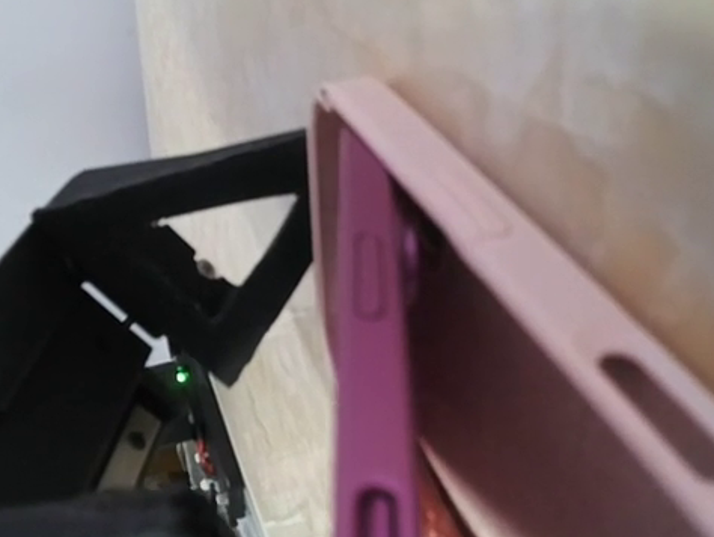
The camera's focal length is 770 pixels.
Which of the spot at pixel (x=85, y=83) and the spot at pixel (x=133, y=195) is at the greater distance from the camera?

The spot at pixel (x=85, y=83)

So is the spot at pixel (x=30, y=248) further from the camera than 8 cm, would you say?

Yes

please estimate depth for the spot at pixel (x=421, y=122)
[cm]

12.7 cm

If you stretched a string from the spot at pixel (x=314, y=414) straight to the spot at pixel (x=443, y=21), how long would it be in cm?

17.2 cm

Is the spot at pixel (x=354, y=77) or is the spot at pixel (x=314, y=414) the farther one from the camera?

The spot at pixel (x=314, y=414)

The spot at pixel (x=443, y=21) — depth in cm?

11.8 cm

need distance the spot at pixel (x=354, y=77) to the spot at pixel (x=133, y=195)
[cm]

6.0 cm

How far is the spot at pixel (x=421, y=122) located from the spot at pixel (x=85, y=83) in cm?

55.4 cm

